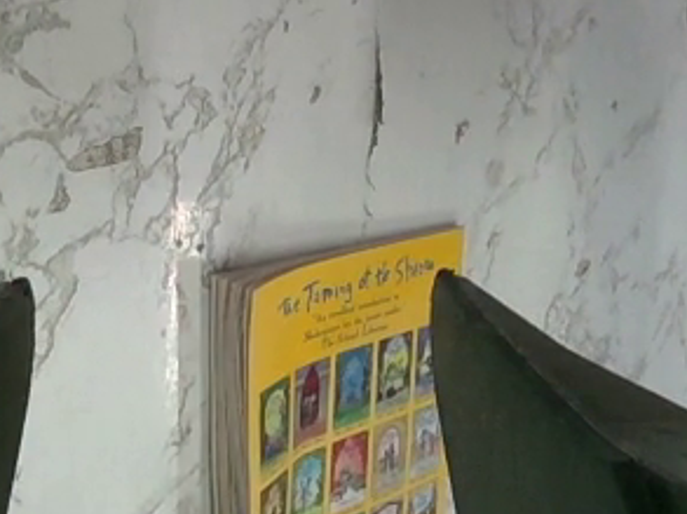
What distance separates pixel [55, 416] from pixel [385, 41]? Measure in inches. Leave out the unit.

7.1

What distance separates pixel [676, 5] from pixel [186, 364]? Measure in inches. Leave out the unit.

13.1

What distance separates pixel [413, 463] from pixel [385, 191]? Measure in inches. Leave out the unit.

4.7

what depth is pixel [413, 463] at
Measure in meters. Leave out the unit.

0.404

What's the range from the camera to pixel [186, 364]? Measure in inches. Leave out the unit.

12.4

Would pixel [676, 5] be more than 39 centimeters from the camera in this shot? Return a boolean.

True

